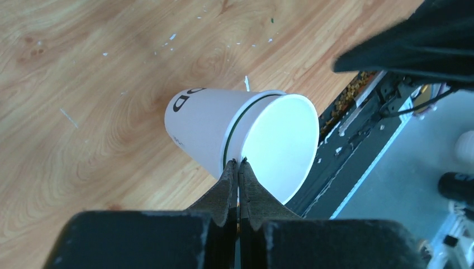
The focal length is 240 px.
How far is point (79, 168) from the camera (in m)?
0.240
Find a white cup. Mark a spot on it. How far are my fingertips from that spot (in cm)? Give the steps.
Where the fingertips would meet: pixel (239, 165), depth ~ 14.9 cm
White cup: pixel (226, 124), depth ~ 15.5 cm
Forward = object depth - fingertip depth = 15.5 - 14.9 = 0.6 cm
Right of the fingertips ~ -0.8 cm
Down from the fingertips ~ -2.5 cm
Total distance = sqrt(forward**2 + right**2 + down**2) = sqrt(0.6**2 + (-0.8)**2 + (-2.5)**2) = 2.7 cm
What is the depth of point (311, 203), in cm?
38.7
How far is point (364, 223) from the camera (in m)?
0.033
